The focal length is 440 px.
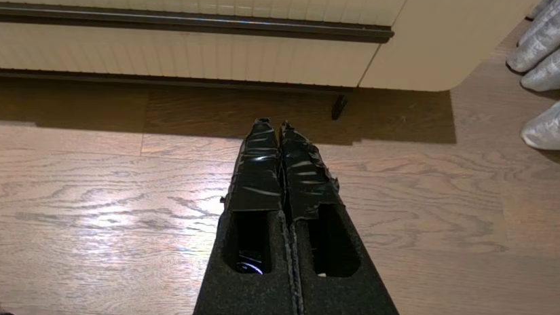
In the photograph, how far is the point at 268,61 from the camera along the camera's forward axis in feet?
2.050

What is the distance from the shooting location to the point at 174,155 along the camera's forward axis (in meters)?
0.734

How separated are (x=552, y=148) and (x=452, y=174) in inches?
7.04

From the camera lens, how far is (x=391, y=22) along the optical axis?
547 millimetres

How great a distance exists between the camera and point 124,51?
23.75 inches

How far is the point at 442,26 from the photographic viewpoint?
553mm

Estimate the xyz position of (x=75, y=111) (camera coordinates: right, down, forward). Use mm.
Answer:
(-363, -81, 746)

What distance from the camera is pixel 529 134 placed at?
2.622 ft

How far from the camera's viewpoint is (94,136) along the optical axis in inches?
28.86

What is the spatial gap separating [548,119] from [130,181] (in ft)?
2.293

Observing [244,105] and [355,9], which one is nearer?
[355,9]

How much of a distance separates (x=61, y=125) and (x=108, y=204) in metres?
0.173

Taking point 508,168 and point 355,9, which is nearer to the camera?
point 355,9

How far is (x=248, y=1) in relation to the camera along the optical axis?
20.15 inches

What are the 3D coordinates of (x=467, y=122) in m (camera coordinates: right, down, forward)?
(0.330, -0.062, 0.817)

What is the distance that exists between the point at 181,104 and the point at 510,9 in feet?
1.651

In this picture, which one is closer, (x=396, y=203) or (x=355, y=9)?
(x=355, y=9)

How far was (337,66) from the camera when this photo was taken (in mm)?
637

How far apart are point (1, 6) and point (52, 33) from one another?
72 millimetres

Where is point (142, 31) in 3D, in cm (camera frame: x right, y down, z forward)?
(-17.9, -16.4, 55.8)

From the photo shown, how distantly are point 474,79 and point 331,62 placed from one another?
0.366 meters
